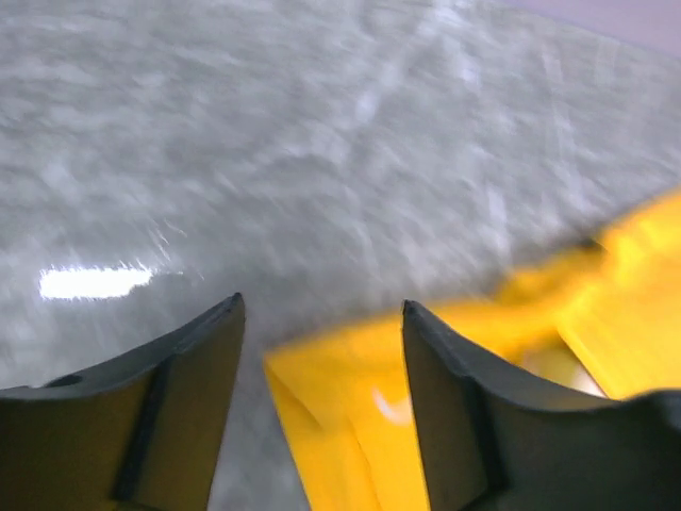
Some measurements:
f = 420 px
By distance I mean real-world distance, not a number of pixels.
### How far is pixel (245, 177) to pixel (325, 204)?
About 5.6 centimeters

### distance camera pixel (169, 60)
About 25.1 centimeters

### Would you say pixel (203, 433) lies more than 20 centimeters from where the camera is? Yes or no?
No

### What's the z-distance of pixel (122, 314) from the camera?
About 23.1 centimeters

